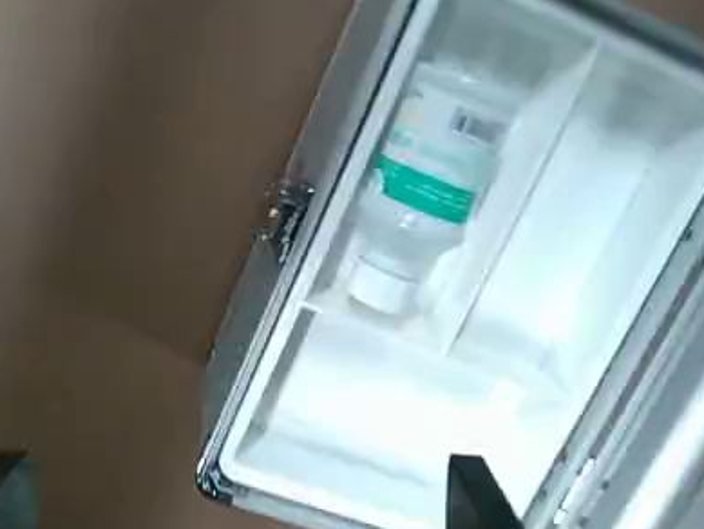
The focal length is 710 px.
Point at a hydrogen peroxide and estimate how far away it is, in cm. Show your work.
Pixel: (424, 180)
Edge pixels: (375, 307), (472, 79)
Apparent size = sqrt((472 - 375)^2 + (307 - 79)^2) = 248 px
Physical size: about 9.6 cm
Depth = focal length * physical size / apparent size = 710 * 9.6 / 248 = 27.5 cm
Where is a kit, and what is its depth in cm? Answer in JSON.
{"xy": [514, 283], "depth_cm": 32.6}
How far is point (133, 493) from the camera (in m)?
0.43
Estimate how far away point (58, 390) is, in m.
0.41
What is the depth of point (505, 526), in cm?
10.9
